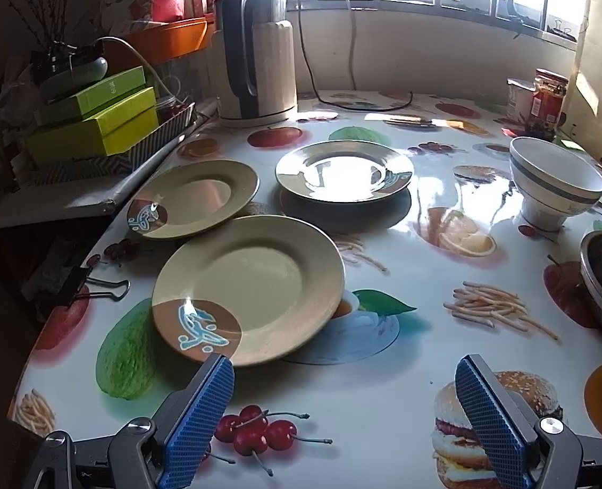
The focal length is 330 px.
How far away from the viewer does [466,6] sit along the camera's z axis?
1.818 feet

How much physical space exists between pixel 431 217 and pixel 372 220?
58mm

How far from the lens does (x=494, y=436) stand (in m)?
0.07

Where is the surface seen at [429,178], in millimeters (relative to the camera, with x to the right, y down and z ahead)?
(146, -79, 353)

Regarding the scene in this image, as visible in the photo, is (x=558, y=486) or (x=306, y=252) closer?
(x=558, y=486)

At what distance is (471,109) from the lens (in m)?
0.58

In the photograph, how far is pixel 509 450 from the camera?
0.06 metres

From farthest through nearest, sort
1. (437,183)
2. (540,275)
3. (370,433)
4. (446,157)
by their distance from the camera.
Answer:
(446,157), (437,183), (540,275), (370,433)

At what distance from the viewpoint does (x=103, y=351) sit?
21.3 cm

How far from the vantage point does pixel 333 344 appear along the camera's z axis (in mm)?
203

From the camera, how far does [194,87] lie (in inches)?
27.16

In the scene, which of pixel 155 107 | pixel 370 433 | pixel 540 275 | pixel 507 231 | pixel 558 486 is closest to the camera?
pixel 558 486

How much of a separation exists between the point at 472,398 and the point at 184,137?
62.9 centimetres

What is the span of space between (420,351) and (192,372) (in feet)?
0.49

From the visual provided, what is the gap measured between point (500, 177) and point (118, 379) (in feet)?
1.48

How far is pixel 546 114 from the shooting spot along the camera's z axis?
0.43 meters

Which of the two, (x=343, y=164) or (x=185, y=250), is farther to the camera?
(x=343, y=164)

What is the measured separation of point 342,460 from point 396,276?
5.64 inches

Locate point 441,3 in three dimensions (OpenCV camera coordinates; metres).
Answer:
(0.298, -0.572, 0.554)

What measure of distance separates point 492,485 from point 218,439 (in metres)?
0.16

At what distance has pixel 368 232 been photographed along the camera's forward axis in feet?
0.94

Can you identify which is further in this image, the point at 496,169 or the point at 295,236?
the point at 496,169

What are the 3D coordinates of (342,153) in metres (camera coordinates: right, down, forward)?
(0.049, -0.111, 0.386)
